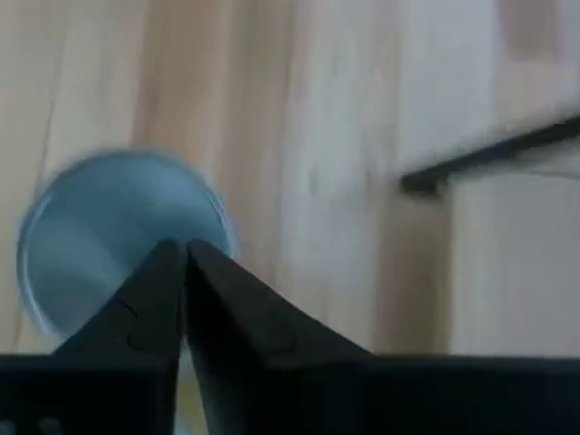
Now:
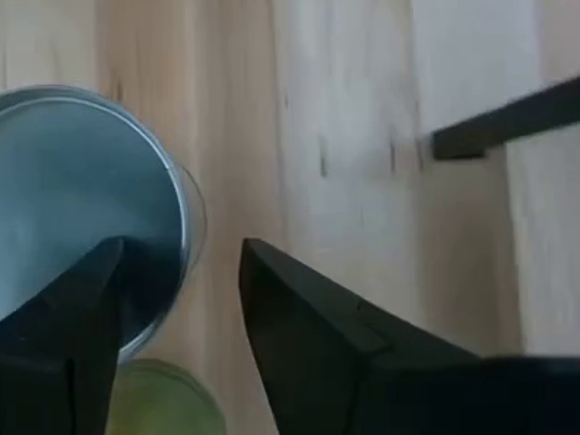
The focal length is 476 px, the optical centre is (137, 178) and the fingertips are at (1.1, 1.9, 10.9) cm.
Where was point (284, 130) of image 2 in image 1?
[286, 161]
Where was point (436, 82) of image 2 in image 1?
[409, 133]
